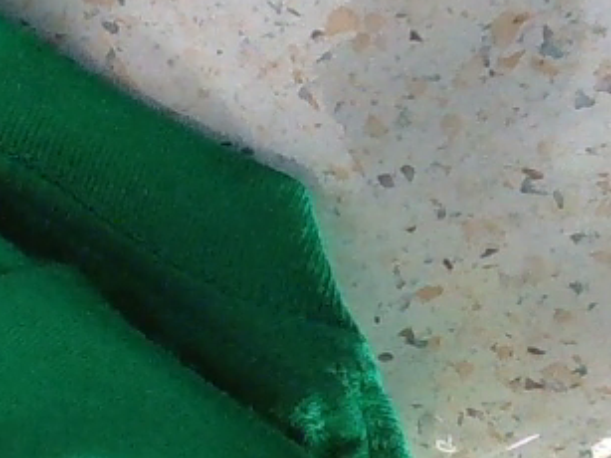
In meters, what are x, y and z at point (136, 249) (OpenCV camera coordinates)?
(-0.025, 0.003, 0.113)

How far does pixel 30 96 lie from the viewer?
0.367 ft

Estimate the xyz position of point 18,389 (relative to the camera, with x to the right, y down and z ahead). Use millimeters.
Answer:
(-43, 24, 117)

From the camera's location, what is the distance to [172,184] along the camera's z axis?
11.1 cm

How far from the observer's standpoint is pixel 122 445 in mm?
114

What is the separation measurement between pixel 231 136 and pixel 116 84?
0.060 ft

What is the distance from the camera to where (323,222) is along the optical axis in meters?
0.111

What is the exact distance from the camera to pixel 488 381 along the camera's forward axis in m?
0.112

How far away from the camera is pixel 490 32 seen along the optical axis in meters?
0.101

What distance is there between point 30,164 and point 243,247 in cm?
3.3

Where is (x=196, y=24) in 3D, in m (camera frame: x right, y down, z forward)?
(-0.015, -0.028, 0.108)

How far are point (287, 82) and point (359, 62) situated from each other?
0.40 inches

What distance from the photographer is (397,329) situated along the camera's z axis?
0.113 metres

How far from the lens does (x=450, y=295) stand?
11.0 centimetres

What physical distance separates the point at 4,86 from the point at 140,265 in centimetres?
3.2

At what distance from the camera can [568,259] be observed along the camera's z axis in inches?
4.18

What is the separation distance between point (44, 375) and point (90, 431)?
0.011 m
